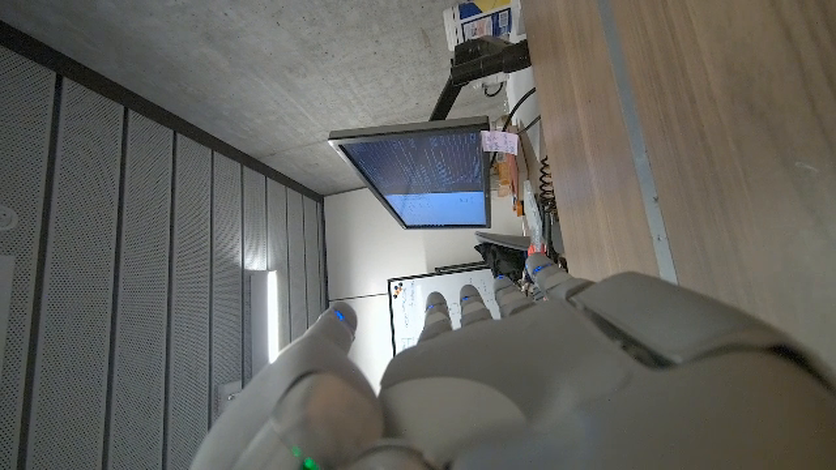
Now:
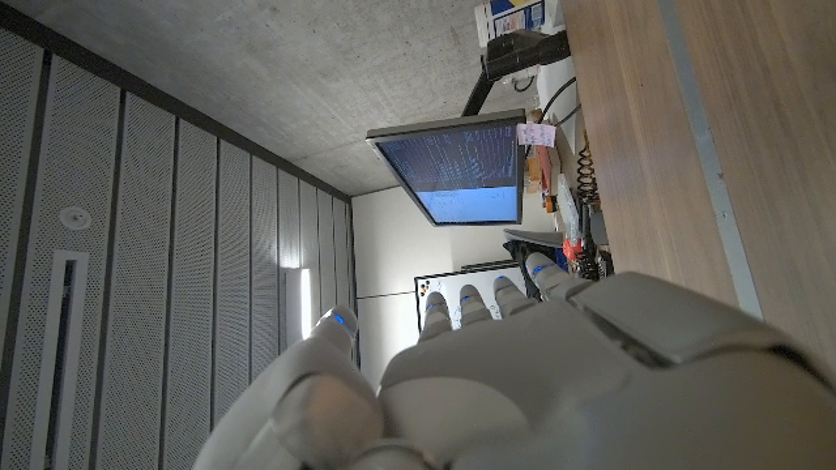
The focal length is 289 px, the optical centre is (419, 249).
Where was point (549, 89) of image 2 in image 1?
[516, 96]
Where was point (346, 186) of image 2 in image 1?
[317, 184]
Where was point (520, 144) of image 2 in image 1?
[485, 150]
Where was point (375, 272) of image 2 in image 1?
[348, 274]
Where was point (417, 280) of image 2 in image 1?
[390, 281]
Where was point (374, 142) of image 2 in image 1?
[337, 144]
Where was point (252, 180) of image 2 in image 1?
[214, 177]
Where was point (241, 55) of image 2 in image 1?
[197, 44]
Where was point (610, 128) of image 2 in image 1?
[564, 141]
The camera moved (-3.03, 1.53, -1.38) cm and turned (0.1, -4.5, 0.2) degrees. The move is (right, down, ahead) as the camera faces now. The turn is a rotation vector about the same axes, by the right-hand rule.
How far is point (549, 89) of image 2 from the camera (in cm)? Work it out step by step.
Same point in image 1: (516, 96)
Lens distortion: small, but non-square pixels can throw off triangulation
Depth ≈ 100.7 cm
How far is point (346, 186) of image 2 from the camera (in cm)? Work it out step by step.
Same point in image 1: (317, 184)
Lens distortion: small
Without the rotation = (317, 184) rotated by (-0.1, 4.5, -0.2) degrees = (342, 186)
Shift in x = 342 − 346 = -4 px, too small to triangulate
Depth ≈ 251.9 cm
